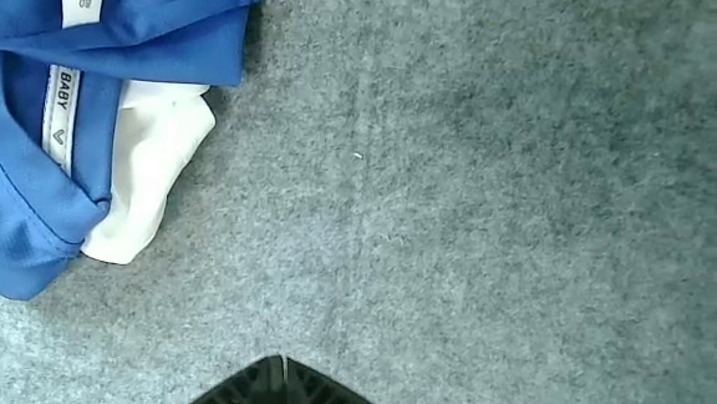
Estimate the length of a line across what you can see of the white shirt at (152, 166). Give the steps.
Real size ≈ 7.5 cm
Edge pixels: (126, 263), (175, 85)
Size in the image = √((175 − 126)² + (263 − 85)²) = 185 px
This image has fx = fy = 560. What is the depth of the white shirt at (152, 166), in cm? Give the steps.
Depth = focal length × real size / size in the image = 560 × 7.5 / 185 = 22.7 cm
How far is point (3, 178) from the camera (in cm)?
20.8
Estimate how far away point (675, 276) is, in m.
0.220
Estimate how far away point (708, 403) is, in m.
0.225
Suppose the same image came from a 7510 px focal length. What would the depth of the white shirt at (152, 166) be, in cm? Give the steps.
Depth = focal length × real size / size in the image = 7510 × 7.5 / 185 = 304.5 cm
